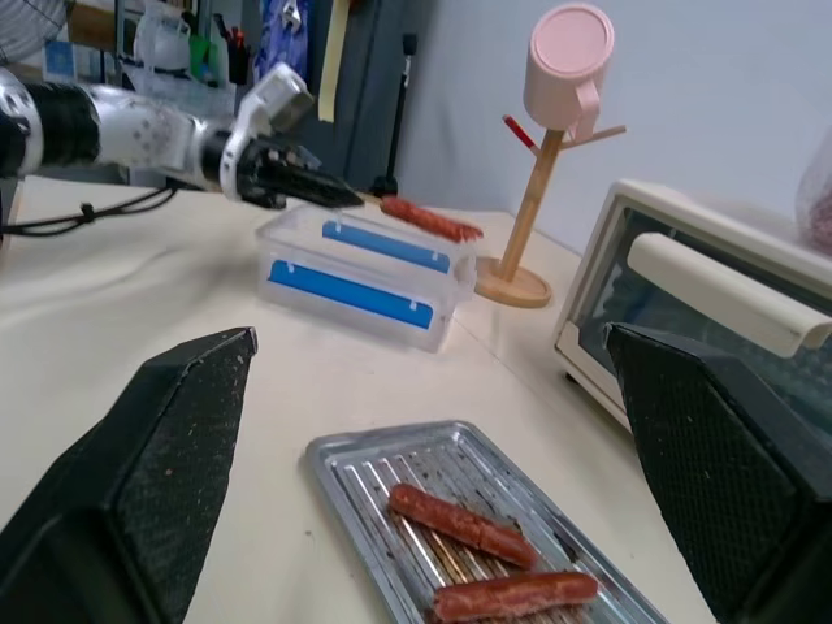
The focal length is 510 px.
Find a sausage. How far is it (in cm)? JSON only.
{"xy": [429, 219], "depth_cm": 45.0}
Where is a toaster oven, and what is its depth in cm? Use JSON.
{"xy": [702, 291], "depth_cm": 31.6}
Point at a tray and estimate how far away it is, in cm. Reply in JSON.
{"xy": [350, 484], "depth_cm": 30.2}
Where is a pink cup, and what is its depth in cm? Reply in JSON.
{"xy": [568, 51], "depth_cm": 48.5}
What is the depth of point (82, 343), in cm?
36.0
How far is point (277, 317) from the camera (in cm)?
46.5
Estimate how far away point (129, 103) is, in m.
0.403
